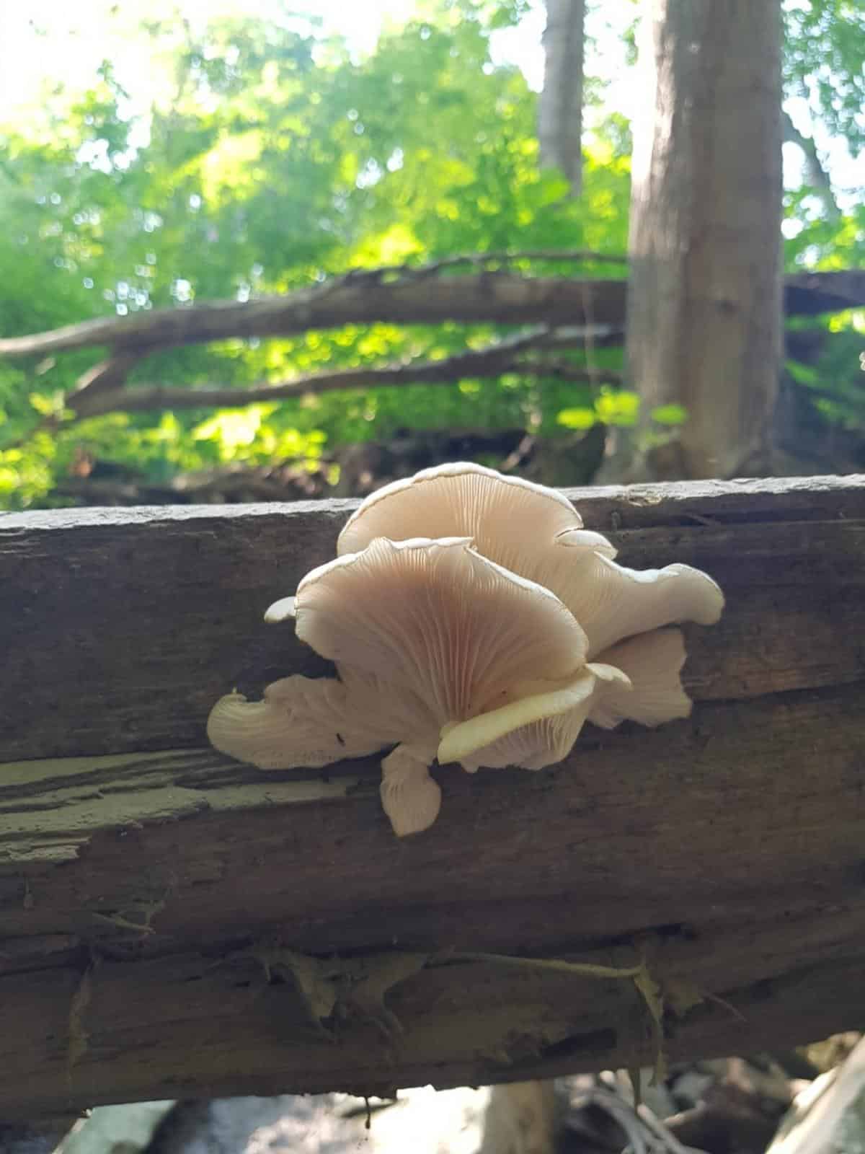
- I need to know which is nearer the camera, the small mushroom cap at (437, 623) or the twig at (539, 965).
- the small mushroom cap
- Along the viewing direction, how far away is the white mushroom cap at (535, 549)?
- around 31.5 centimetres
